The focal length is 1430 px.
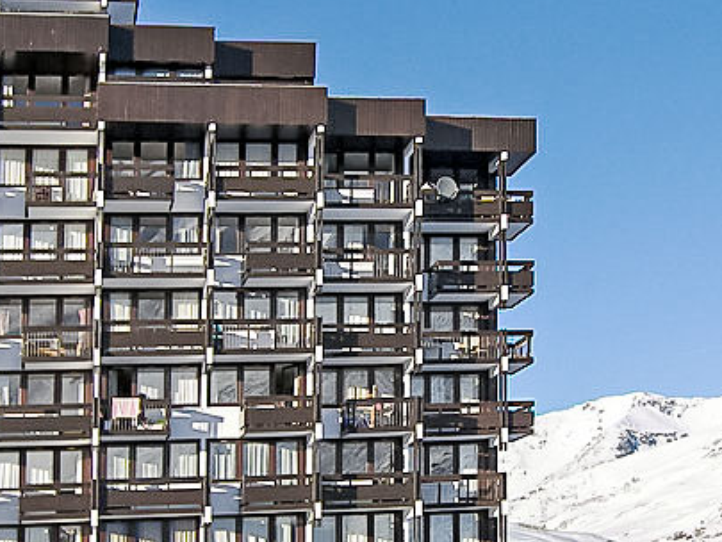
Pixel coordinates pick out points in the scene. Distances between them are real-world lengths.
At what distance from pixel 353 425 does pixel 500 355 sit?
542cm

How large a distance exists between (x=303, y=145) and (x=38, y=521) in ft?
46.5

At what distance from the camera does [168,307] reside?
142 ft

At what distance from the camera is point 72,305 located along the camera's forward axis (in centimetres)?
4284

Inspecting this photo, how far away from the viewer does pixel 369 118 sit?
4503cm

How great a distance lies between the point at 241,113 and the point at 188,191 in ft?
9.42

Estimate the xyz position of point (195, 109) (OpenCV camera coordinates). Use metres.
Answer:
(-4.95, -4.82, 42.64)

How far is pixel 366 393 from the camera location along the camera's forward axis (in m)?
45.1

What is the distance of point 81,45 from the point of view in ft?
139

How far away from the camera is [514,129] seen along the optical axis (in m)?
46.9

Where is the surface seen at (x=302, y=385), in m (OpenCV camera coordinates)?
(-1.79, 3.50, 43.42)

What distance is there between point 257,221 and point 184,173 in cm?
271

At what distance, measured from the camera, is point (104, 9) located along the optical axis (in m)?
45.3

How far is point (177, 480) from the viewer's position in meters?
41.5

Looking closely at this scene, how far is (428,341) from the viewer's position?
46328 millimetres

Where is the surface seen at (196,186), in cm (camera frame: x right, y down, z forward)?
(-498, -257, 4333)

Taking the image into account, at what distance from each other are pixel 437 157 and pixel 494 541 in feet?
41.4

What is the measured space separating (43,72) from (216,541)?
605 inches
